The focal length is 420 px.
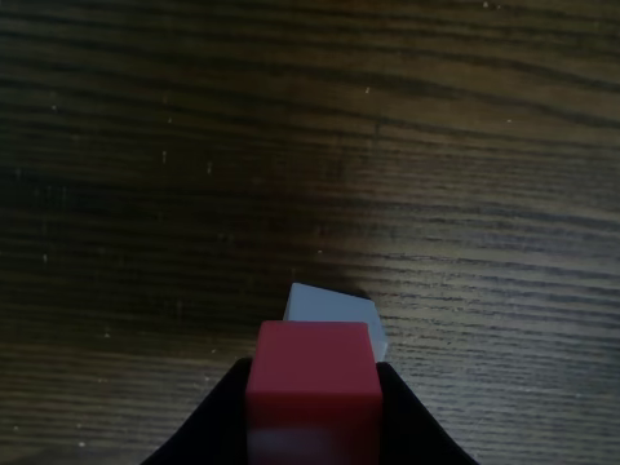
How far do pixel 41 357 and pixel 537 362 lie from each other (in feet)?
0.53

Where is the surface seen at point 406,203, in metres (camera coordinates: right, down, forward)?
(0.028, -0.009, 0.124)

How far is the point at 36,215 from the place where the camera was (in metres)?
0.12

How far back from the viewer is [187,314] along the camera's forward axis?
13.0cm

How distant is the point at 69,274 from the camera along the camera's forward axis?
0.416 feet

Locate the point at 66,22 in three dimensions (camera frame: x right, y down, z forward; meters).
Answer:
(-0.066, -0.057, 0.112)

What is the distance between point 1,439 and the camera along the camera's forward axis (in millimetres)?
138

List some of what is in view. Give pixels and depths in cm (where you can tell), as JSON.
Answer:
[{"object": "white cube", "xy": [340, 314]}, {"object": "red cube", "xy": [314, 380], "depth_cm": 8.1}]

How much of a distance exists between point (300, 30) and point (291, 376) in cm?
8.9

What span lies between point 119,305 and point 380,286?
0.266ft

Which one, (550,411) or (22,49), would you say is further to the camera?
(550,411)

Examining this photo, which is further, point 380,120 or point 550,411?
point 550,411

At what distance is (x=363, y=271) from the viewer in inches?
5.06

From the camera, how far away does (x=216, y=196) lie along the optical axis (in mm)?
123

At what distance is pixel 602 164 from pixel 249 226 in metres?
0.11

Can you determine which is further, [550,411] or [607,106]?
[550,411]

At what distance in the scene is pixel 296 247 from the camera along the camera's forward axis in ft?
0.41

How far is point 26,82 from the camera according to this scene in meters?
0.12
